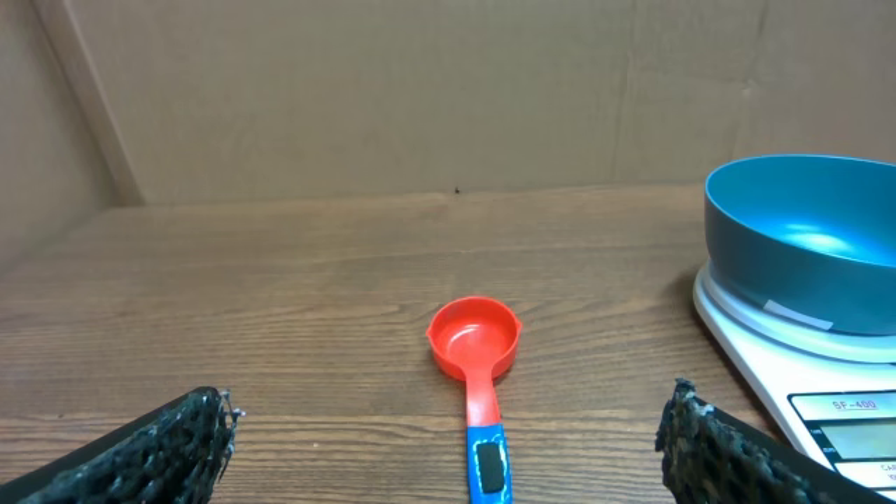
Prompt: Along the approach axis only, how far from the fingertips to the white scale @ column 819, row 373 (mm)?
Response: 144 mm

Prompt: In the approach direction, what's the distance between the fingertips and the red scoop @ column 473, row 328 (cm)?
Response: 21.3 cm

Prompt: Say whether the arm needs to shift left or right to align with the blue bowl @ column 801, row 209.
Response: right

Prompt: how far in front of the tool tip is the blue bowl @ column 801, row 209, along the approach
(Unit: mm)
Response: 278 mm

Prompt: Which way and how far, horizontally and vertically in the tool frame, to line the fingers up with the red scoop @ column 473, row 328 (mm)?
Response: 18 mm to the right, 130 mm down

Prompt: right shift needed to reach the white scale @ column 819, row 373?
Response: yes

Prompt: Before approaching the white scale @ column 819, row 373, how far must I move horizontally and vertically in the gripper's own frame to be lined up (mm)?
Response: 226 mm to the right, 114 mm down

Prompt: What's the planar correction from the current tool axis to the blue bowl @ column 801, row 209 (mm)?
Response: 288 mm to the right, 58 mm down

